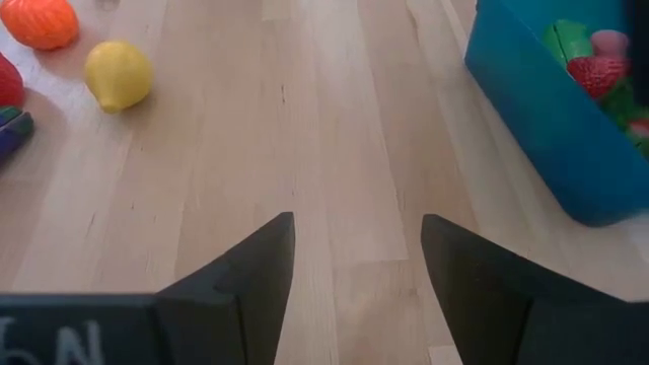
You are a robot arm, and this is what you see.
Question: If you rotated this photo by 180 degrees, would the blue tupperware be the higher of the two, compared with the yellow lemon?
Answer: yes

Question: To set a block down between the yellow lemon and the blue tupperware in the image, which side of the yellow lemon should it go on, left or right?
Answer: right

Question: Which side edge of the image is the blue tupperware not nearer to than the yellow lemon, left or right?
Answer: left

